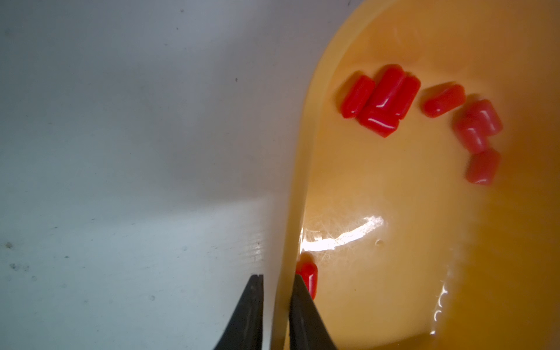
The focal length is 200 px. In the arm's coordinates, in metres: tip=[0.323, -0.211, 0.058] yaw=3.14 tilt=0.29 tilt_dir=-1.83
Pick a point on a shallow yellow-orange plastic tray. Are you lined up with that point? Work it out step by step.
Shallow yellow-orange plastic tray: pixel (434, 252)
Going straight down, the gripper lands at: (276, 283)
Gap right in the image ≈ 0.124 m
Gap up in the image ≈ -0.017 m (measured in the arm's xy plane; from this camera angle, the point appears above the landing spot)
Image right, in the arm's axes = (cos(yaw), sin(yaw)) = (cos(3.14), sin(3.14)) = (-1.000, 0.002)
Image up, in the arm's axes = (-sin(yaw), cos(yaw)) = (-0.002, -1.000)
Move = gap right × image right + gap up × image up = 0.124 × (-1.000, 0.002) + (-0.017) × (-0.002, -1.000) = (-0.124, 0.017) m
New position = tip + move = (0.323, -0.211) + (-0.124, 0.017) = (0.199, -0.194) m
Distance to move = √((-0.124)² + 0.017²) = 0.125 m
Lined up (within 0.02 m)? 0.125 ≥ 0.02, so no
